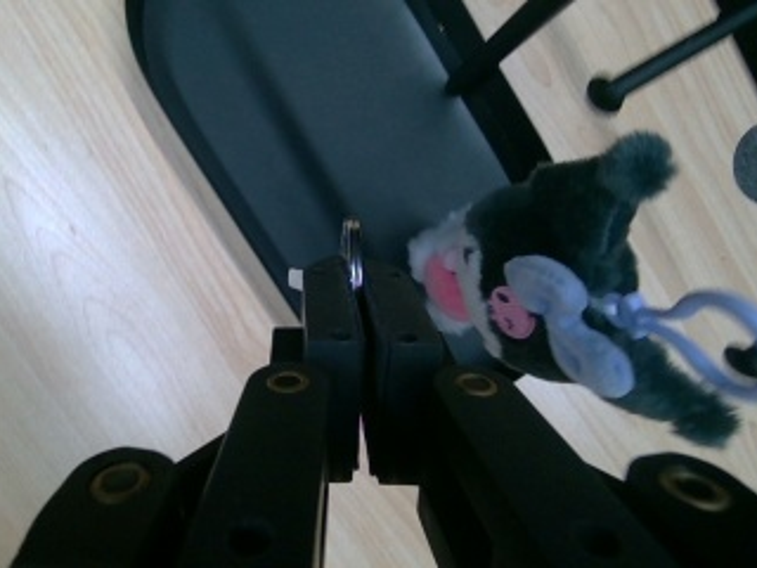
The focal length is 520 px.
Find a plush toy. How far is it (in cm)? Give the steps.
Position in the image: (523, 266)
Opposite edges: (522, 184), (663, 420)
Apparent span = sqrt((663 - 522)^2 + (420 - 184)^2) = 275 px
Real span ≈ 8.6 cm
Depth = focal length * real span / apparent span = 520 * 8.6 / 275 = 16.3 cm
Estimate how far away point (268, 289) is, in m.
0.28
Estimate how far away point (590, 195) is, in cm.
14.7
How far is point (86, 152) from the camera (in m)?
0.27
